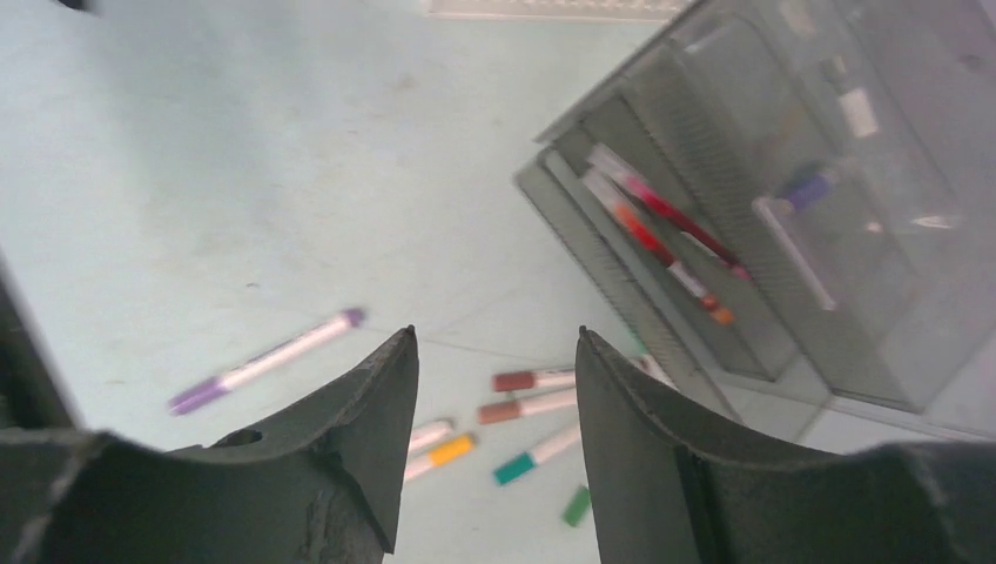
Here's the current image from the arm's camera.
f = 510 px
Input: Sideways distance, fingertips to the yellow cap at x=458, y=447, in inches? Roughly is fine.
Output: From here, 1in left.
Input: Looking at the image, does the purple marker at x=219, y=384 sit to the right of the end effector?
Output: No
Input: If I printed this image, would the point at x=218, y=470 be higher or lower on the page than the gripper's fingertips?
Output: In the image, the point at x=218, y=470 appears lower than the gripper's fingertips.
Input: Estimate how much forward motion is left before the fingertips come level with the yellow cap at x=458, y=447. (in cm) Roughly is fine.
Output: Roughly 5cm.
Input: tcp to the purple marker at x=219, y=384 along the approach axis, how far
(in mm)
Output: Something like 68mm.
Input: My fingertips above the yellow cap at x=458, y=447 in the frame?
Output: Yes.
